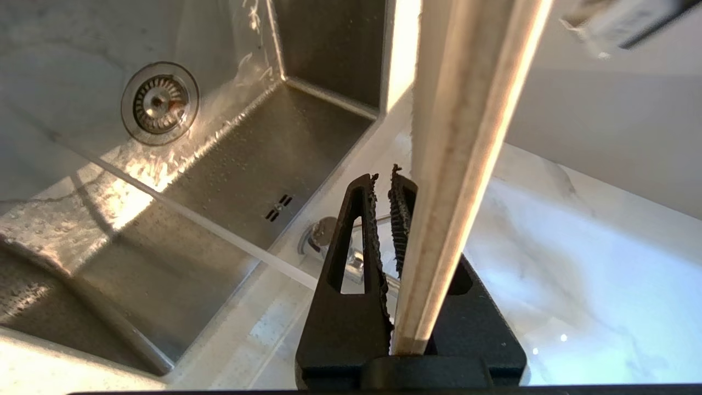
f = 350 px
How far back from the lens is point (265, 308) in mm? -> Roughly 521mm
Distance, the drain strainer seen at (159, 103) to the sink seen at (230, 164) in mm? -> Roughly 134mm
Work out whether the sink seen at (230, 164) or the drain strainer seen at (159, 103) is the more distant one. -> The sink
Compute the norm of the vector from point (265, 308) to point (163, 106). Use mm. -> Roughly 318mm
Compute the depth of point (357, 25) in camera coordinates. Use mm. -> Roughly 521mm
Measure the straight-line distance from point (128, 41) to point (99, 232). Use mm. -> Roughly 248mm
